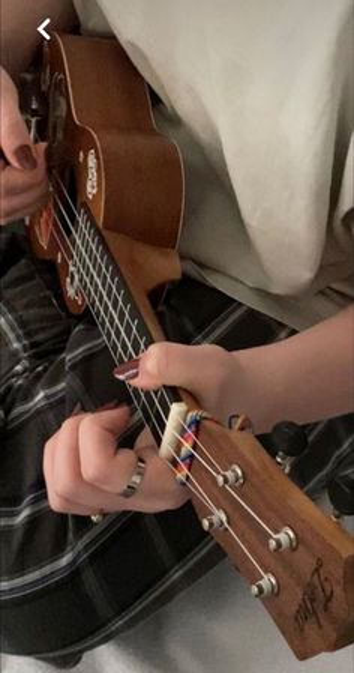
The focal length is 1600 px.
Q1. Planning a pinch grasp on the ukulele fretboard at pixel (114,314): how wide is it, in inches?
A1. The real width of the ukulele fretboard at pixel (114,314) is roughly 1.3in.

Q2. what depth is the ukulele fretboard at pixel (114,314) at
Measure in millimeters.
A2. Seen from the camera, the ukulele fretboard at pixel (114,314) lies at a depth of 1254mm.

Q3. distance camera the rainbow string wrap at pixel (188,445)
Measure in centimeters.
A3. The camera is separated from the rainbow string wrap at pixel (188,445) by 106.9cm.

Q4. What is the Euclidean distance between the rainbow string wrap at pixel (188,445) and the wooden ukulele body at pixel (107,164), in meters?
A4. distance from the rainbow string wrap at pixel (188,445) to the wooden ukulele body at pixel (107,164) is roughly 0.321m

